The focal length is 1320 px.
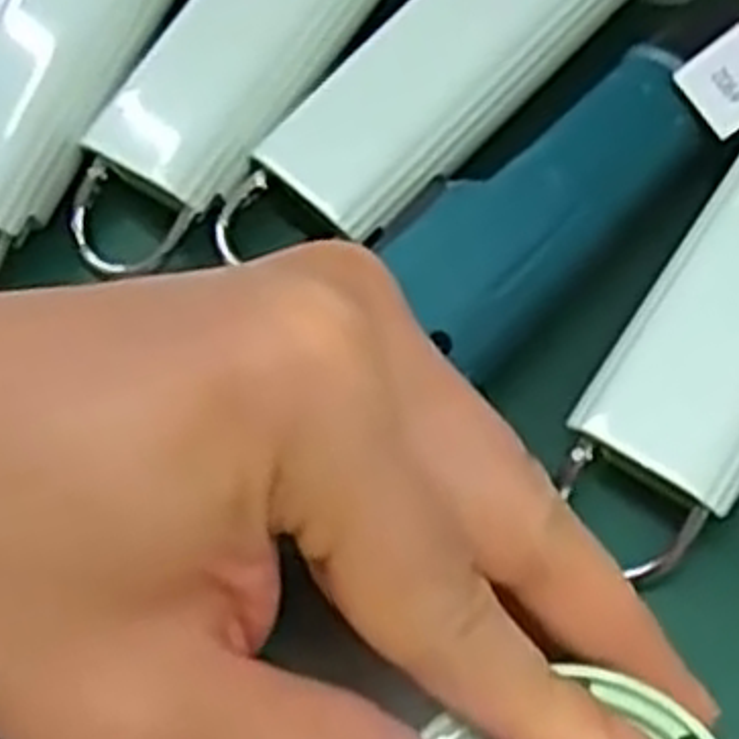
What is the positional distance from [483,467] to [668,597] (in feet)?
0.301

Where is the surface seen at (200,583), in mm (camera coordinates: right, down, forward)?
(-24, 30, 195)

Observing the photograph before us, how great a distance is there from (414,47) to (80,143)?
0.089 m

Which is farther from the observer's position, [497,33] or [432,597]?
[497,33]

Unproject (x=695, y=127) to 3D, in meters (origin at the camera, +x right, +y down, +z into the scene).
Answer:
(0.079, -0.059, 0.314)

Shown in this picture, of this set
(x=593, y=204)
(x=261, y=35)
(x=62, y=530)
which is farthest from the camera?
(x=261, y=35)

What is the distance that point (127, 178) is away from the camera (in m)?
0.345

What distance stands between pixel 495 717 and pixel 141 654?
0.058 metres

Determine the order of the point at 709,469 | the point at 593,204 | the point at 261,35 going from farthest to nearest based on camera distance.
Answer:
the point at 261,35 → the point at 593,204 → the point at 709,469

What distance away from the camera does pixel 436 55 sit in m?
0.331

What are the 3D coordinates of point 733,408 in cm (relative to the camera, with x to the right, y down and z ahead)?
(7.9, 0.8, 28.2)

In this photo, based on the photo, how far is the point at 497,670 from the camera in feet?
0.695

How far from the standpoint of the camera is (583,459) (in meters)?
0.299

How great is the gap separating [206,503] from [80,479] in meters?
0.018

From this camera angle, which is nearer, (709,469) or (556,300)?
(709,469)

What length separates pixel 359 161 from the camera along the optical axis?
32.7 centimetres

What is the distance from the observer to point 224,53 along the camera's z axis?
1.123 feet

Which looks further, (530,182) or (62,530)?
(530,182)

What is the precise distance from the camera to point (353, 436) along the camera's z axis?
0.624ft

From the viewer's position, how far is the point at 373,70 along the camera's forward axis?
0.336m

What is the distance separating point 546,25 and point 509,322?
8.2cm

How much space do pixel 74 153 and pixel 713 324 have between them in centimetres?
16.9

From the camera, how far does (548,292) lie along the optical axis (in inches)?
12.25
